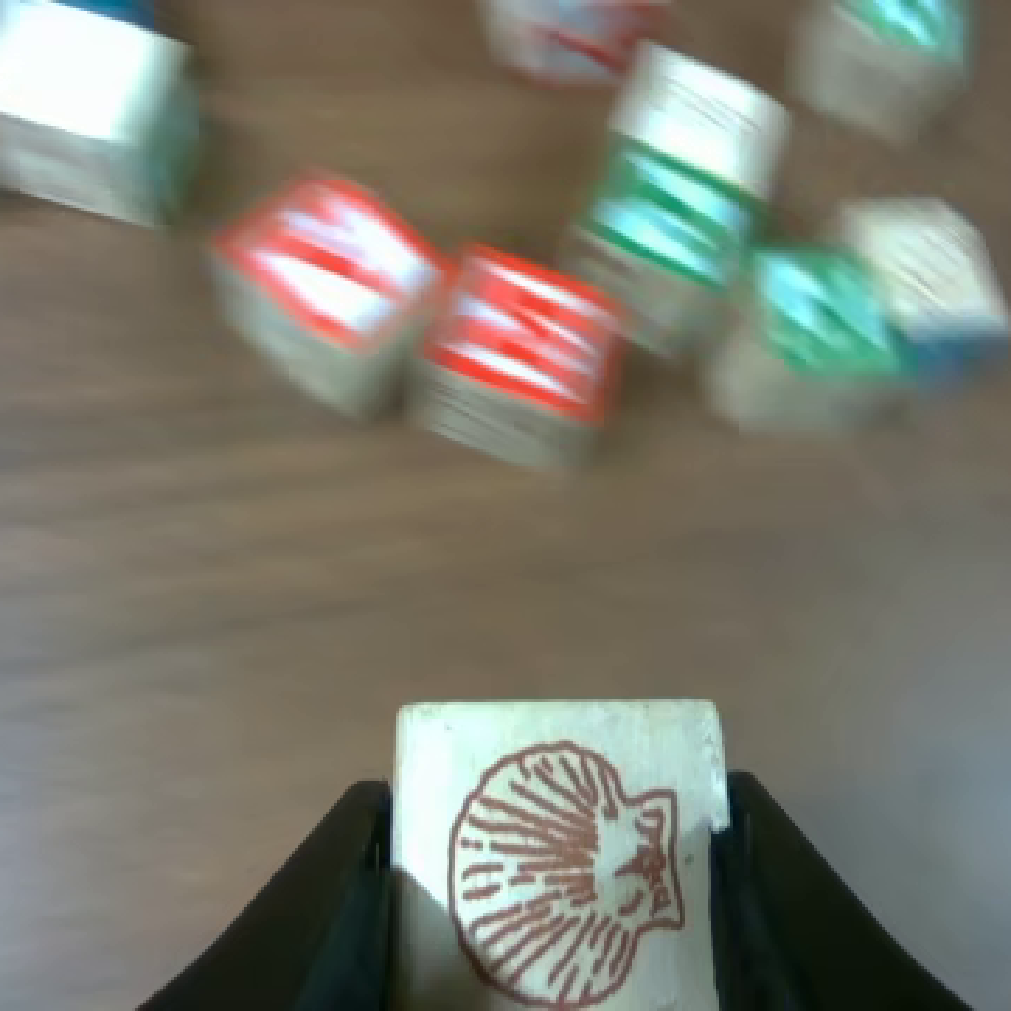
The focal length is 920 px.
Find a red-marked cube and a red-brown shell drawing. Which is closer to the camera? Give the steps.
Red-marked cube: pixel (329, 276), depth ≈ 18.2 cm
Red-brown shell drawing: pixel (563, 860), depth ≈ 8.0 cm
Compare the depths: 8.0 < 18.2
Answer: red-brown shell drawing
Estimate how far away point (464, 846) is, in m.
0.079
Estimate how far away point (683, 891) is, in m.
0.081
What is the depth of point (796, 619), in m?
0.210
